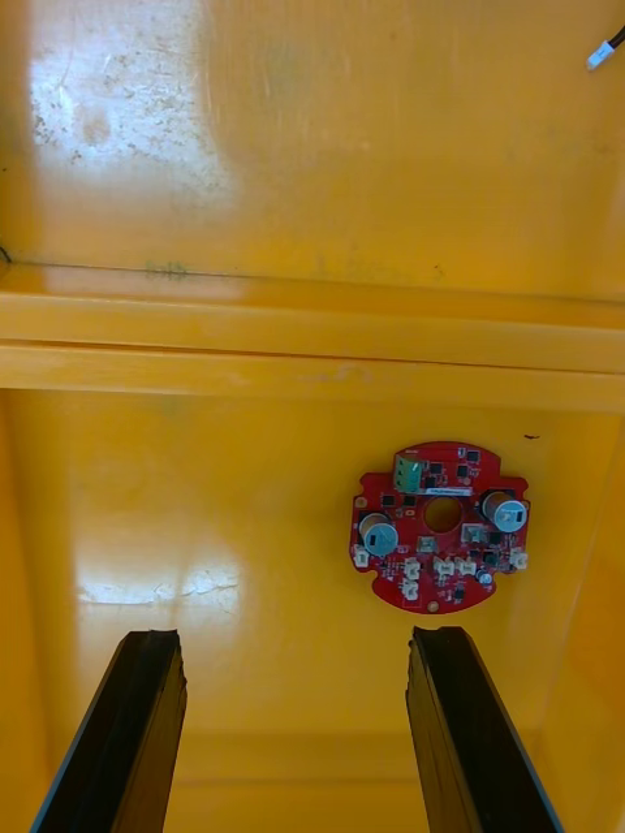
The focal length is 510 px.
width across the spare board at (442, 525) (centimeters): 9
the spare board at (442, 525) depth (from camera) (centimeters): 26
